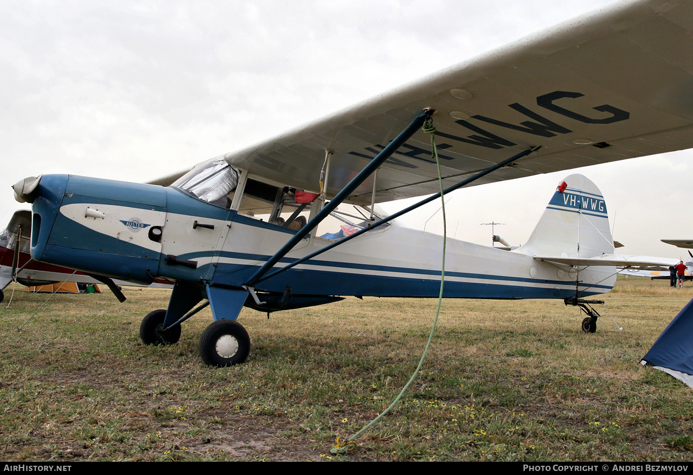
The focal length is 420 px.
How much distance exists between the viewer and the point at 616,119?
124 inches

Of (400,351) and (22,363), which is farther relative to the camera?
(400,351)

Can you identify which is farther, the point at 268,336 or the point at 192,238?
the point at 268,336

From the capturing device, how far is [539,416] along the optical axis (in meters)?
2.91

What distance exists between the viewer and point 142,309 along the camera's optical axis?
9523 mm

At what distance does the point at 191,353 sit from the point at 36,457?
2.71 m

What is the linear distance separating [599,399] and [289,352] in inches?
122

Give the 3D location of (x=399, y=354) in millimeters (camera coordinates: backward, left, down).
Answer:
(-5113, -653, 1427)

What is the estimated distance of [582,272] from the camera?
26.0 ft

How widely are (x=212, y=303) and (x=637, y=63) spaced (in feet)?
13.3

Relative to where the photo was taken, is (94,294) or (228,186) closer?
(228,186)

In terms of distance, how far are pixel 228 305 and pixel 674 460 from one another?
12.5 ft

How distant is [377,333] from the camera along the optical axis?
6875 millimetres

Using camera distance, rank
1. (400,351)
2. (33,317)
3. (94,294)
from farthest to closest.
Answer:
(94,294), (33,317), (400,351)

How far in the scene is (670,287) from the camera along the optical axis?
1156 inches

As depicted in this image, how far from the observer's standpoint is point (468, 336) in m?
6.61

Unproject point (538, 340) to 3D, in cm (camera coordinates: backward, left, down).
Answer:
(-640, -294, 157)

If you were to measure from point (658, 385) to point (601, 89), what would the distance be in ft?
8.92

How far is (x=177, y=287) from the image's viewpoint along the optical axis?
17.2 feet

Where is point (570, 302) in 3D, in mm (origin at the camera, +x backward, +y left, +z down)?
(-7719, -4142, 1194)

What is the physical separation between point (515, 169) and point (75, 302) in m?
10.8

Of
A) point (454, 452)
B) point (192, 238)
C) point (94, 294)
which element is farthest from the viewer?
point (94, 294)

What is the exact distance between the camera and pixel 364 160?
4621 millimetres
